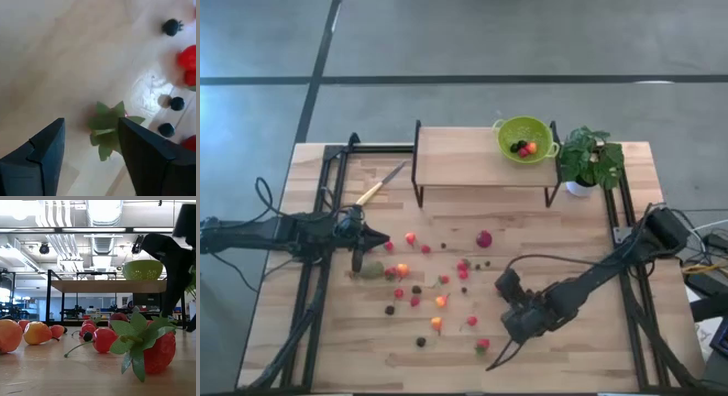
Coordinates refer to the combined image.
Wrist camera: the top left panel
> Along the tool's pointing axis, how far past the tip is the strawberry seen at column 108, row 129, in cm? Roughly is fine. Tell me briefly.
Approximately 1 centimeter.
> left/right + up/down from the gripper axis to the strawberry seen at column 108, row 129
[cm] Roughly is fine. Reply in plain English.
Needs 1 centimeter right and 1 centimeter down to point at the strawberry seen at column 108, row 129.
